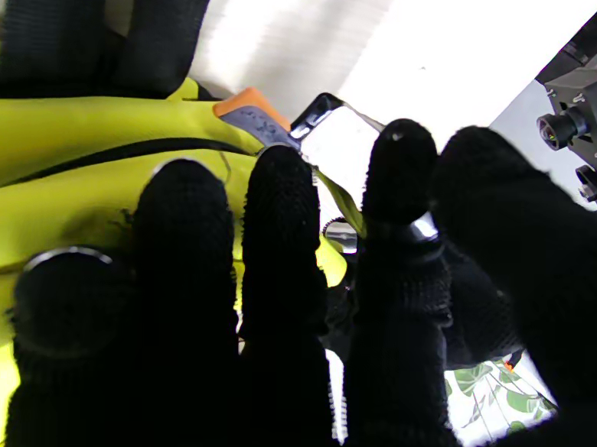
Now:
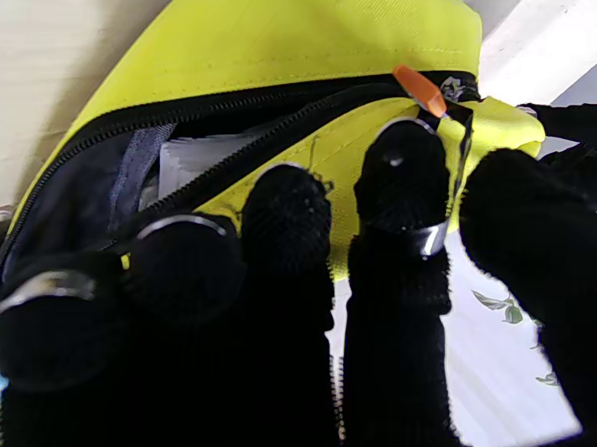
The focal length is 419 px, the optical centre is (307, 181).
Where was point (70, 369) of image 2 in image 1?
on the gripper
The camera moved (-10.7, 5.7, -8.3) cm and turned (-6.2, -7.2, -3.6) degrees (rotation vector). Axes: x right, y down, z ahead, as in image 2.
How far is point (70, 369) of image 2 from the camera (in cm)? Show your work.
In image 1: it moves with the camera, so can't triangulate
Depth by eye ≈ 6.2 cm
